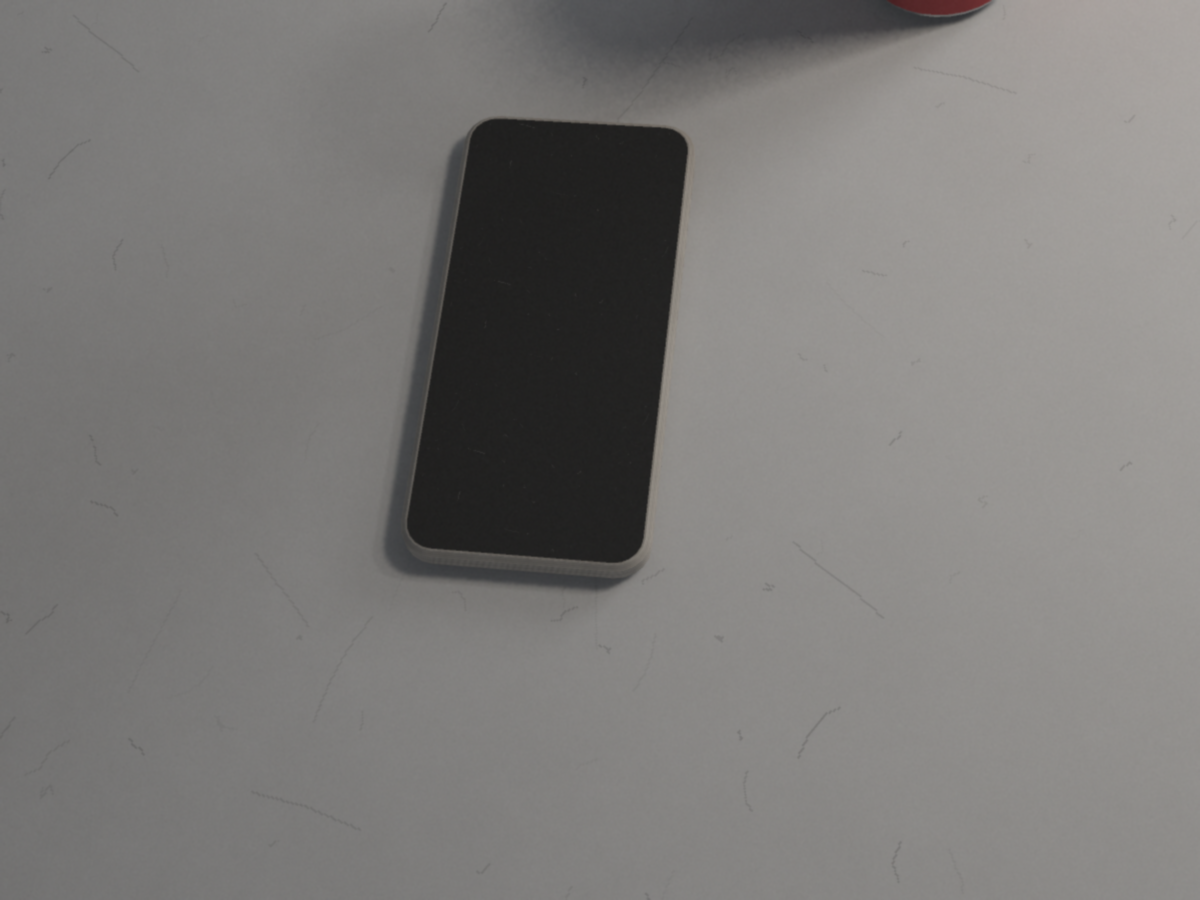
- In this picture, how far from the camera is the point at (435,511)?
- That's 0.592 m.
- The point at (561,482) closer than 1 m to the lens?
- yes
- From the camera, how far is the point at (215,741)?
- Around 0.576 m.
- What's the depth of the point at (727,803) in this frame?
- The depth is 0.558 m.
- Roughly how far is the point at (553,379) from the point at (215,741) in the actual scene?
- Just about 0.140 m.
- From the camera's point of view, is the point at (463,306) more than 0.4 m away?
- yes
